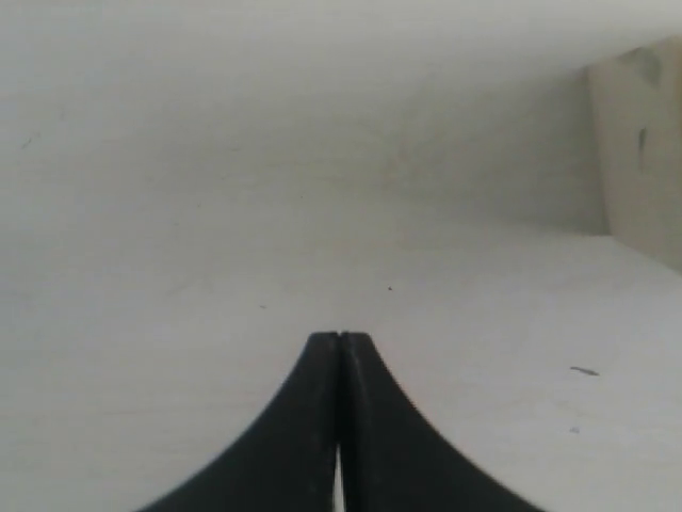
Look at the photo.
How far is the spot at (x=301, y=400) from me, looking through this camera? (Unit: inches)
approximately 3.4 in

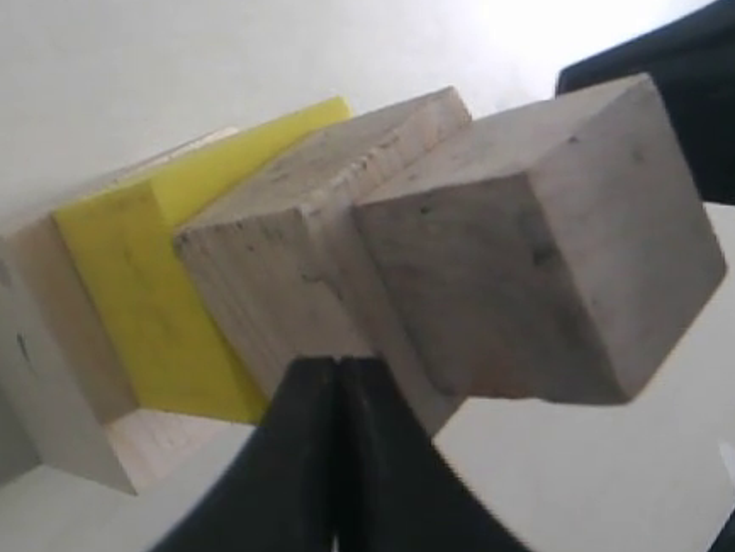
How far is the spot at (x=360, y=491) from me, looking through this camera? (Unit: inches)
approximately 3.4 in

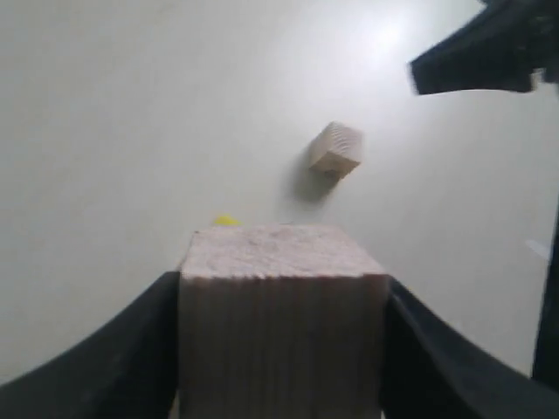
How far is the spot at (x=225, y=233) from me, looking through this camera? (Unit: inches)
approximately 4.9 in

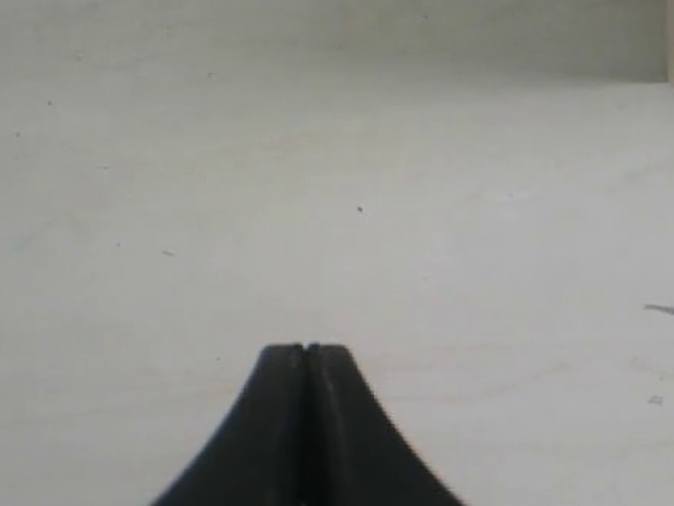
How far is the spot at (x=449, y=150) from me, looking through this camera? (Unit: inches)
approximately 9.4 in

